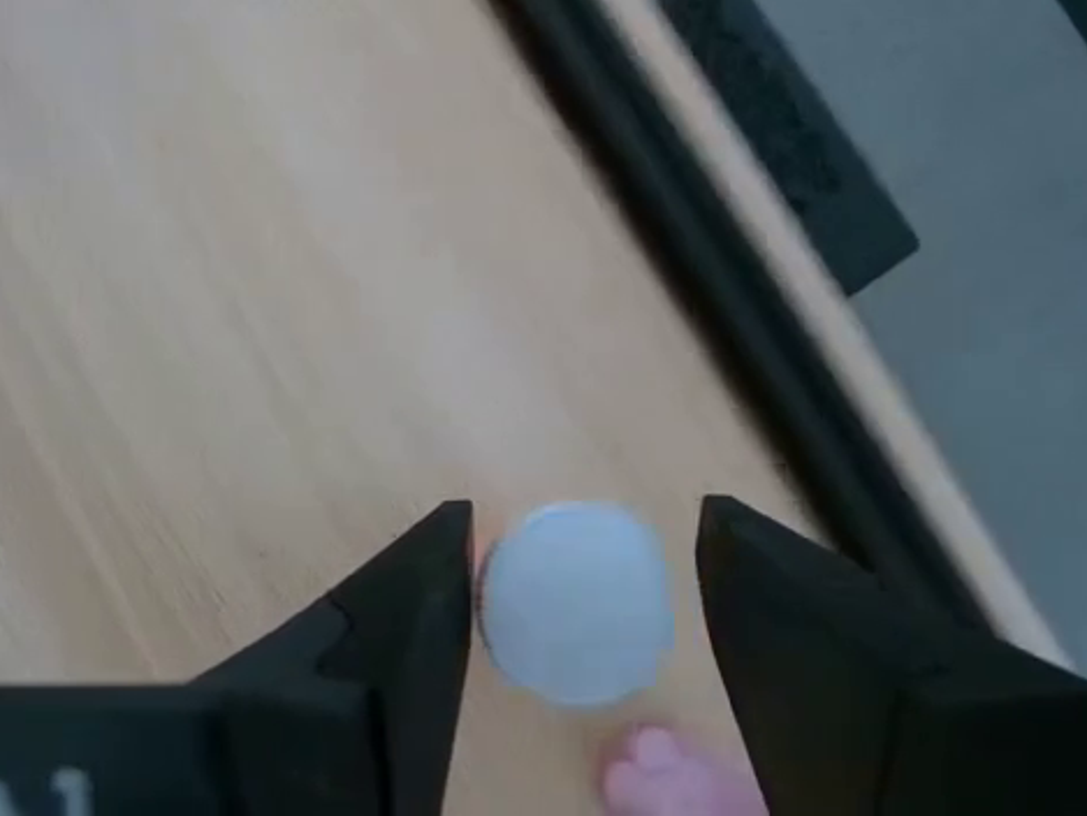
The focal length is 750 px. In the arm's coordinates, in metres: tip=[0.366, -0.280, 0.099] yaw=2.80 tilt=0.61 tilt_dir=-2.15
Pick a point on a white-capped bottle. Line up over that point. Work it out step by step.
White-capped bottle: pixel (573, 606)
Where the gripper would land: (584, 530)
Error right in the picture ~ -0.006 m
Error up in the picture ~ -0.011 m
Picture right, in the arm's axes = (cos(yaw), sin(yaw)) = (cos(2.80), sin(2.80)) = (-0.942, 0.335)
Picture up, in the arm's axes = (-sin(yaw), cos(yaw)) = (-0.335, -0.942)
Move = error right * picture right + error up * picture up = -0.006 * (-0.942, 0.335) + (-0.011) * (-0.335, -0.942) = (0.009, 0.008) m
Goal = tip + move = (0.366, -0.280) + (0.009, 0.008) = (0.375, -0.272) m
Length of the move = sqrt(0.009**2 + 0.008**2) = 0.012 m
Already lined up (within 0.02 m)? 0.012 < 0.02, so yes
